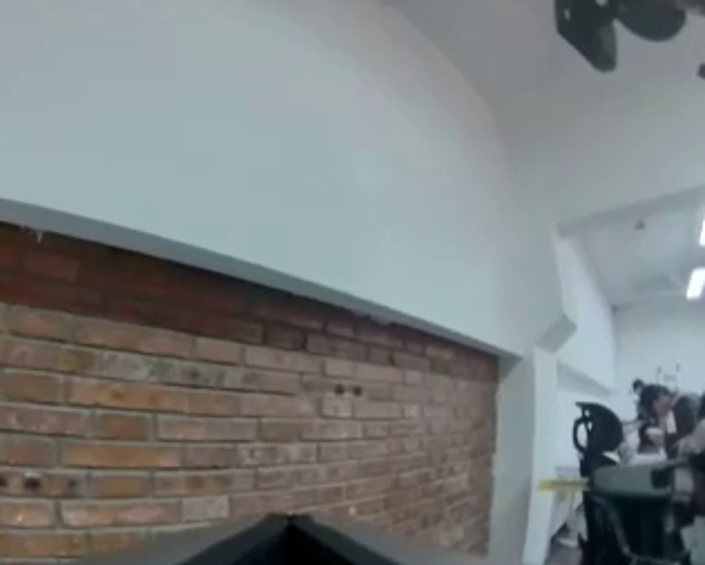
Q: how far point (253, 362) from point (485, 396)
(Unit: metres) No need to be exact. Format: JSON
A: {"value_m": 1.26}
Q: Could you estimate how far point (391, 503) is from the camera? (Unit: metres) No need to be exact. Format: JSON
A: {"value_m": 0.95}
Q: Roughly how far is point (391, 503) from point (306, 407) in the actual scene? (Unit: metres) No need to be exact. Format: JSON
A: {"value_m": 0.49}
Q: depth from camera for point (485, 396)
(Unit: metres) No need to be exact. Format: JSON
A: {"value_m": 1.56}
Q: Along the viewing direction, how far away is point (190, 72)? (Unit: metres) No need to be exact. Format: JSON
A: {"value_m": 0.65}
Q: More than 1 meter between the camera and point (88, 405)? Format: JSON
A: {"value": false}
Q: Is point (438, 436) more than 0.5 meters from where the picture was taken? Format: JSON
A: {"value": true}
